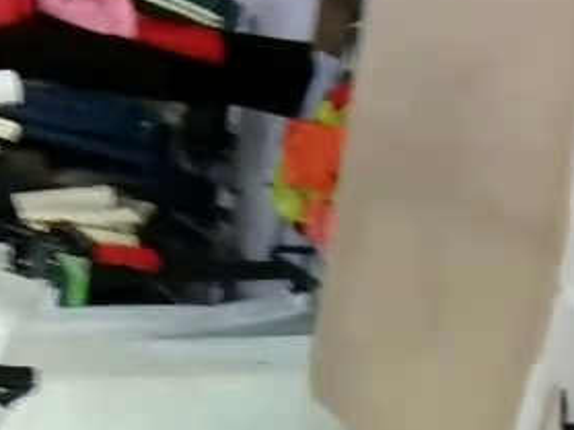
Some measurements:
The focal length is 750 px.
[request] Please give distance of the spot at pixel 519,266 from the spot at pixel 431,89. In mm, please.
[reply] Roughly 227 mm.
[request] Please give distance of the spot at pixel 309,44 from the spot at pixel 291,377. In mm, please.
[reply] Roughly 943 mm.
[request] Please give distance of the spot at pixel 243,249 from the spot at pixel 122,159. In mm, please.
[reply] Roughly 1208 mm.
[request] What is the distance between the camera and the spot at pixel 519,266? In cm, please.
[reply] The depth is 68.9 cm.
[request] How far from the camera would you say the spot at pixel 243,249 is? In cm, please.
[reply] It's 294.8 cm away.
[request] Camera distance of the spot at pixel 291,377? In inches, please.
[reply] Close to 82.1 in.
